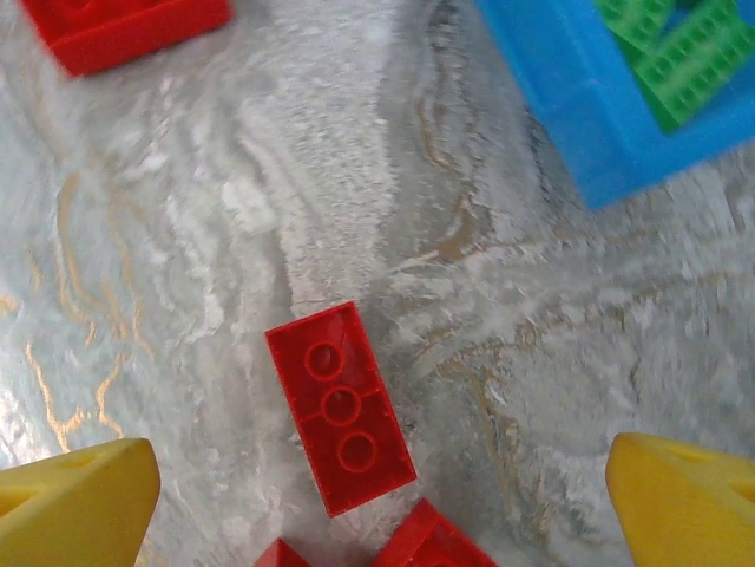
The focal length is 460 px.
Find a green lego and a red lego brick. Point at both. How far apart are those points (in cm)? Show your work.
Green lego: at (685, 70), depth ~ 19.7 cm
Red lego brick: at (345, 418), depth ~ 15.5 cm
Offset in the image plane ~ 19.9 cm
Depth offset = 19.7 - 15.5 = 4.2 cm
Straight-line distance = sqrt(offset in the image plane**2 + depth offset**2) = sqrt(19.9**2 + 4.2**2) = 20.3 cm
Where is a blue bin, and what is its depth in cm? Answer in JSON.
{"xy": [559, 50], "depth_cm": 15.8}
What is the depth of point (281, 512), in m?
0.166
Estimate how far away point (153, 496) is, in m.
0.093
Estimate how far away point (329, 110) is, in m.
0.187
